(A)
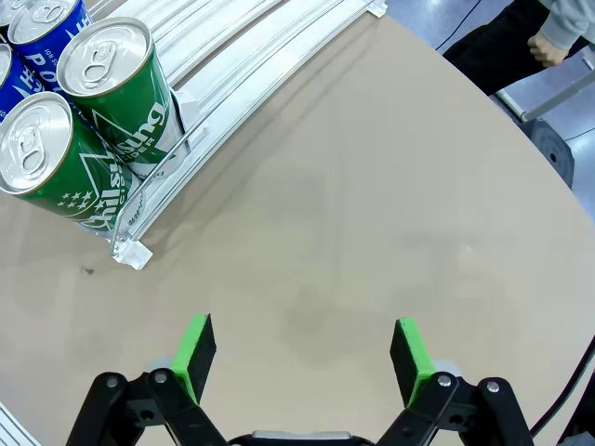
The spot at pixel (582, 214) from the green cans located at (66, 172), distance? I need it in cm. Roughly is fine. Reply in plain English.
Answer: About 54 centimeters, straight-line.
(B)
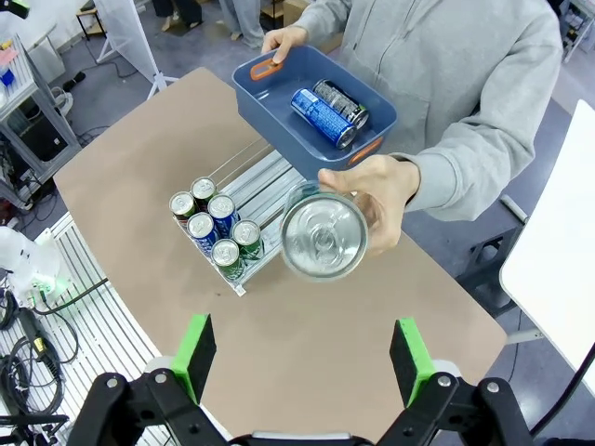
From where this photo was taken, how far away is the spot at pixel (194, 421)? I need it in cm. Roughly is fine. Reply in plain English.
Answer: About 8 centimeters from the camera.
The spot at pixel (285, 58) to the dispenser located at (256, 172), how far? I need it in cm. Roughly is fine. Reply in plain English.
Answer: Just about 30 centimeters.
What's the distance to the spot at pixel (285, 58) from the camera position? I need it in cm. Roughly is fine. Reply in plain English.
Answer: 61 centimeters.
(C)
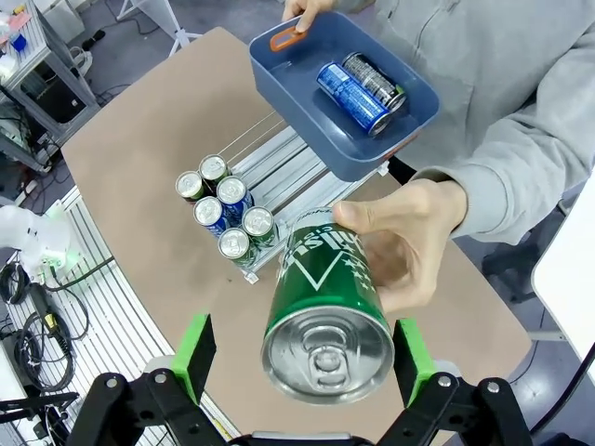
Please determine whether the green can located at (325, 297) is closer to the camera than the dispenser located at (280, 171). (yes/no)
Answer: yes
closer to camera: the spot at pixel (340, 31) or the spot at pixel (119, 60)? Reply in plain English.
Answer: The spot at pixel (340, 31), it seems.
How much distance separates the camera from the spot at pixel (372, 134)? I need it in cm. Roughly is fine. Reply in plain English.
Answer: Somewhere near 50 centimeters.
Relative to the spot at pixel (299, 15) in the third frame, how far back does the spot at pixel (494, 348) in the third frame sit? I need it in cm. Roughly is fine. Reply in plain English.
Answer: The spot at pixel (494, 348) in the third frame is 10 centimeters farther back.
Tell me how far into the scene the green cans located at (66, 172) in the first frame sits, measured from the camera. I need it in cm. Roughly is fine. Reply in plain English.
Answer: I'd estimate 13 centimeters.
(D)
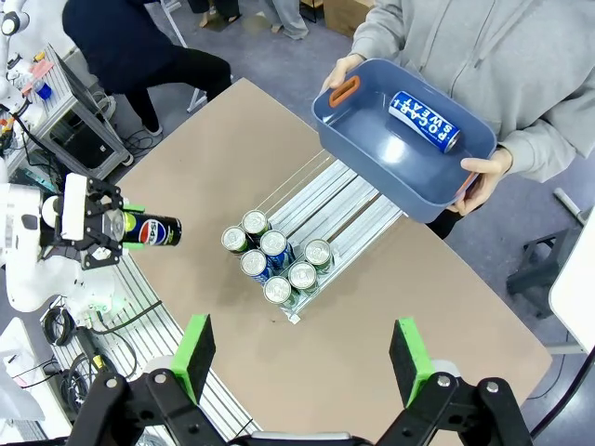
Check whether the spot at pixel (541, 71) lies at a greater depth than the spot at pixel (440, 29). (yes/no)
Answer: no
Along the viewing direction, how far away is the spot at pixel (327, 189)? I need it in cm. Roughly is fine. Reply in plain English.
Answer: 81 centimeters from the camera.
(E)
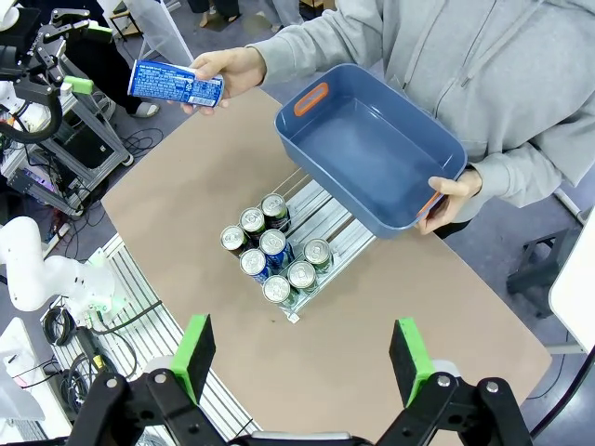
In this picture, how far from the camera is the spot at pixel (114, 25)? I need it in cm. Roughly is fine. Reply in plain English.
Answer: Close to 245 centimeters.
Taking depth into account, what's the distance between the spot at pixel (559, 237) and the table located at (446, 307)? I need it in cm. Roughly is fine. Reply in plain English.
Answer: I'd say 100 centimeters.
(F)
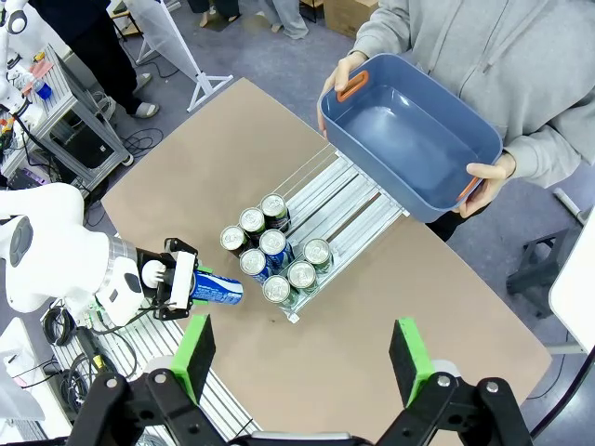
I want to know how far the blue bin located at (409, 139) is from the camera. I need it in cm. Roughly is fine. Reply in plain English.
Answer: Estimated at 61 centimeters.
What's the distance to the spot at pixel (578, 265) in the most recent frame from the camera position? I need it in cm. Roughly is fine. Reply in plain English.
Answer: Depth: 66 centimeters.
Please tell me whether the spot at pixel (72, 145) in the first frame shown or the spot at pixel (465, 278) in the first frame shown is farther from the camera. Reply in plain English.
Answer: The spot at pixel (465, 278) in the first frame shown sits farther back.
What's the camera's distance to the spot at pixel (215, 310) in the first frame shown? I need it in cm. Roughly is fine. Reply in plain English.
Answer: Its depth is about 25 centimeters.
